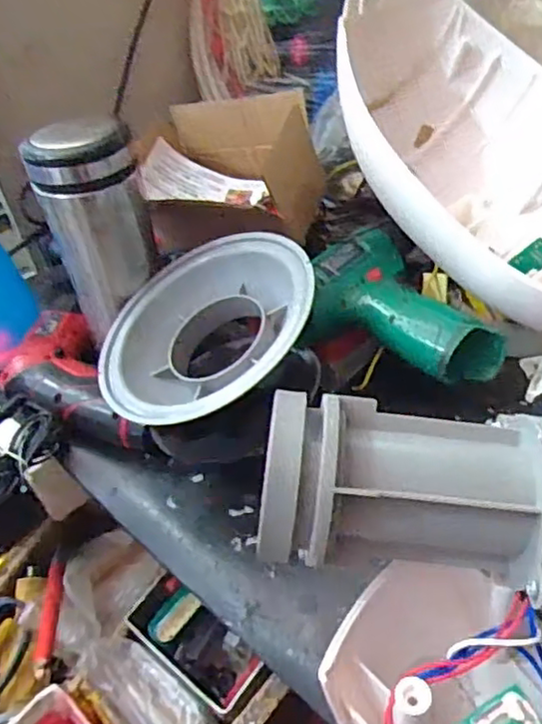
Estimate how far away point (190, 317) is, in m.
0.416
